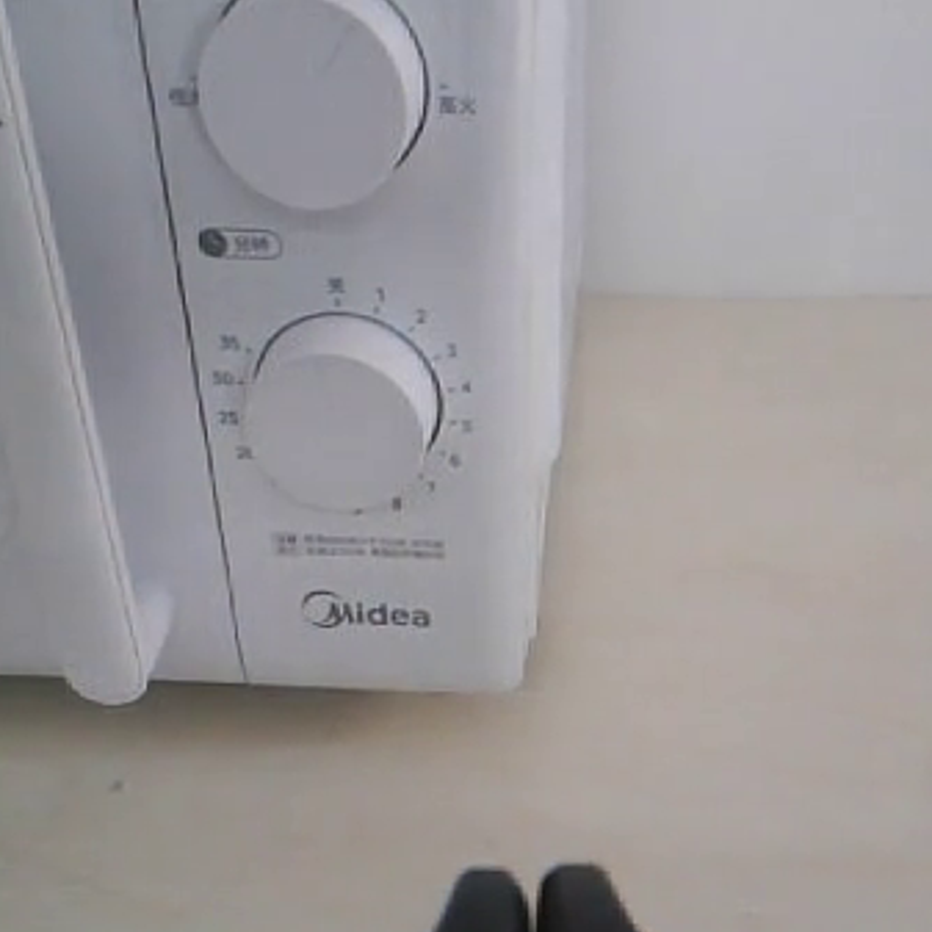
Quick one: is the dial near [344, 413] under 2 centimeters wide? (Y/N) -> N
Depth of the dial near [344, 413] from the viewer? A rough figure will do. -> about 32 centimeters
